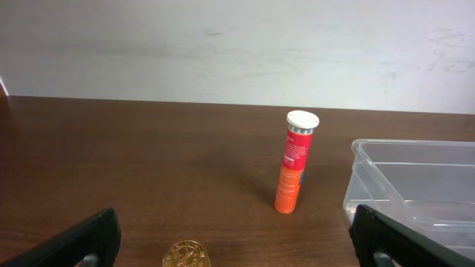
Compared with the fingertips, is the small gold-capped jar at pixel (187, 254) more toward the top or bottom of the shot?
bottom

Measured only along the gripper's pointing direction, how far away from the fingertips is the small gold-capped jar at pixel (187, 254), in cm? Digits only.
10.3

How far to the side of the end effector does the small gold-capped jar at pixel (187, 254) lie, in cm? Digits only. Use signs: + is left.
5.4

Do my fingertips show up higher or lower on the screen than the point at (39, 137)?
lower

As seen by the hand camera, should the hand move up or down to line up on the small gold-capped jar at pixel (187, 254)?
down

